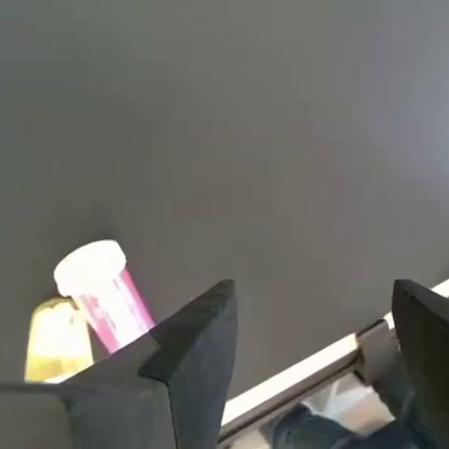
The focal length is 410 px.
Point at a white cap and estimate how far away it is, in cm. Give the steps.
Position in the image: (94, 263)
Edge pixels: (58, 285), (120, 249)
Apparent span = sqrt((120 - 58)^2 + (285 - 249)^2) = 72 px
Physical span ≈ 2.7 cm
Depth = focal length * physical span / apparent span = 410 * 2.7 / 72 = 15.4 cm
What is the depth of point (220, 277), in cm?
20.4
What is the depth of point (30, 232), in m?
0.155
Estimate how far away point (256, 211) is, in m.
0.199
